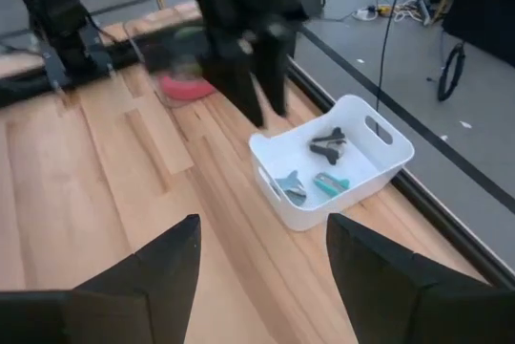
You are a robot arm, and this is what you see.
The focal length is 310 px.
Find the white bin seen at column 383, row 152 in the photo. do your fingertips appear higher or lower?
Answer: lower
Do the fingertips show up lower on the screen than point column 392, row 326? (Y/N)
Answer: N
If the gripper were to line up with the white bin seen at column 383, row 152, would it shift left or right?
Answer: right
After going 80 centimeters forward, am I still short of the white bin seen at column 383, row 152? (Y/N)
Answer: N
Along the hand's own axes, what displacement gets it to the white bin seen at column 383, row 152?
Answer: right 20.8 centimeters / down 7.7 centimeters / forward 35.0 centimeters
